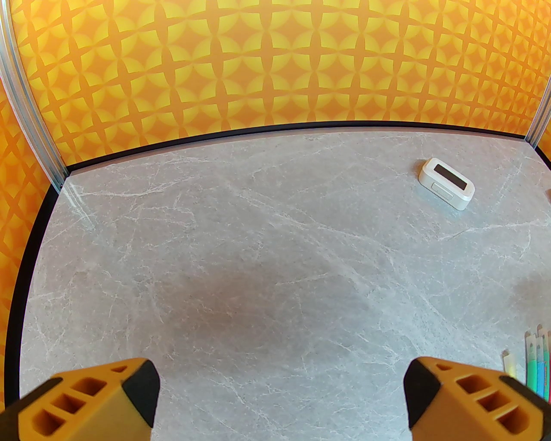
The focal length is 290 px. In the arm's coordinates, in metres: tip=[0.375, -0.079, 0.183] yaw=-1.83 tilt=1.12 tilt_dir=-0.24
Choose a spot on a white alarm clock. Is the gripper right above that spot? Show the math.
White alarm clock: at (444, 181)
Going straight down, the gripper lands at: (268, 398)
Error right in the image ≈ 0.260 m
Error up in the image ≈ 0.249 m
Image right, in the arm's axes = (cos(yaw), sin(yaw)) = (cos(-1.83), sin(-1.83)) = (-0.256, -0.967)
Image up, in the arm's axes = (-sin(yaw), cos(yaw)) = (0.967, -0.256)
Move = error right × image right + error up × image up = 0.260 × (-0.256, -0.967) + 0.249 × (0.967, -0.256) = (0.174, -0.315) m
Goal = tip + move = (0.375, -0.079) + (0.174, -0.315) = (0.549, -0.394) m
Length of the move = √(0.174² + (-0.315)²) = 0.360 m
Lined up (within 0.02 m)? 0.360 ≥ 0.02, so no
